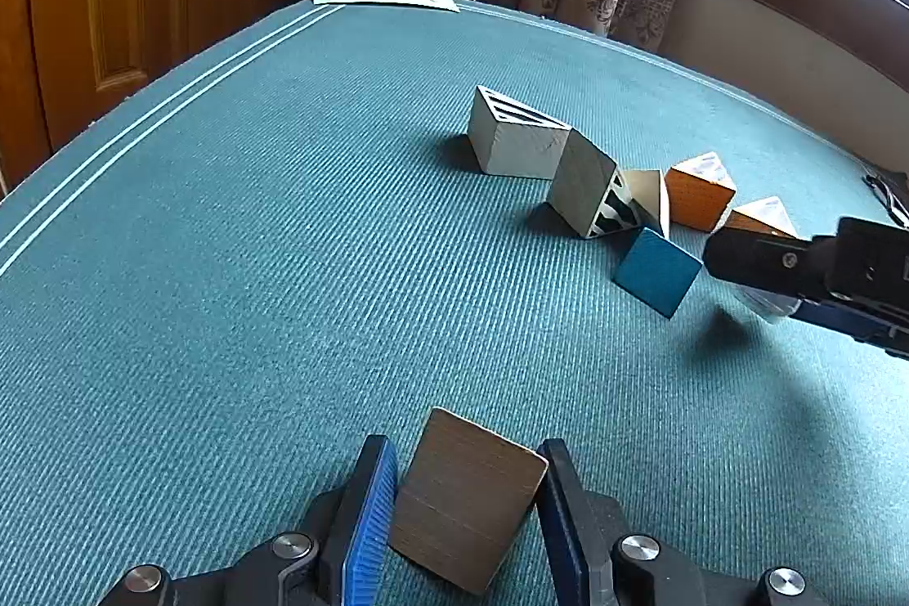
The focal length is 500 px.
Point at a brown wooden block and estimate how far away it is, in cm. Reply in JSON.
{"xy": [467, 490], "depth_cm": 10.8}
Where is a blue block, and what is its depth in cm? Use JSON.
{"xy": [658, 272], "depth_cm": 19.1}
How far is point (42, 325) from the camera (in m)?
0.129
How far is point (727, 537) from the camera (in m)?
0.129
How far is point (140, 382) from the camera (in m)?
0.126
